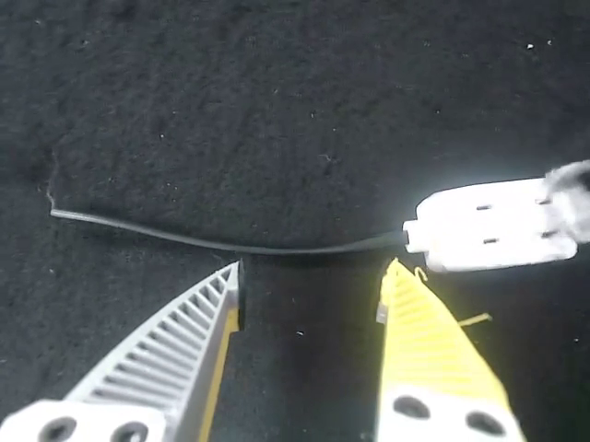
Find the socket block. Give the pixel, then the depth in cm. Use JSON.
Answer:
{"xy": [489, 226], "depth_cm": 14.6}

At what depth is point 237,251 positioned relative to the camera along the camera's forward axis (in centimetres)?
15.8

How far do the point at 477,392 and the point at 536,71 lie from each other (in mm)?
156

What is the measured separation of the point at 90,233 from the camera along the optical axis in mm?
158

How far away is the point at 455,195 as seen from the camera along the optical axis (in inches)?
5.96

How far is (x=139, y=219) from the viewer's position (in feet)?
0.52

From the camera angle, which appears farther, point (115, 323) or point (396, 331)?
point (115, 323)

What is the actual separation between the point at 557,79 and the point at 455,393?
16.0 cm

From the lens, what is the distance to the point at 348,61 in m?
0.18

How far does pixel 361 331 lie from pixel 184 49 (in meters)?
0.13

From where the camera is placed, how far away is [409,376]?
0.264ft

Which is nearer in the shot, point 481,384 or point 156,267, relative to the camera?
point 481,384

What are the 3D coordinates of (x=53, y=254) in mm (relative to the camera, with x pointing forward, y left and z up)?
(156, 85, -15)

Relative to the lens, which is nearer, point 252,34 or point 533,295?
point 533,295

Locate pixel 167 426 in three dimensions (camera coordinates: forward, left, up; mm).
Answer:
(71, 20, -36)

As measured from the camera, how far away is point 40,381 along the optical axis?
0.477 feet

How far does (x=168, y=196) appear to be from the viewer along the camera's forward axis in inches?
6.37

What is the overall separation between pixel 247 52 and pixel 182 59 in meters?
0.03
